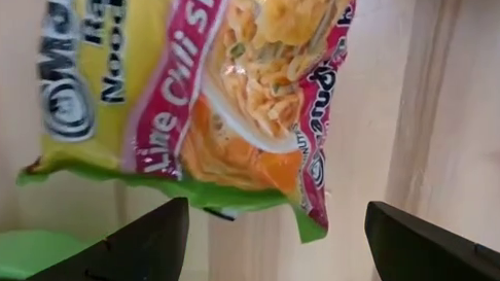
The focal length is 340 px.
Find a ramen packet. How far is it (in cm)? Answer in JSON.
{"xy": [191, 56], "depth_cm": 9.9}
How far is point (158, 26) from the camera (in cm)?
9.6
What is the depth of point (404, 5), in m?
0.147
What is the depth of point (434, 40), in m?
0.153
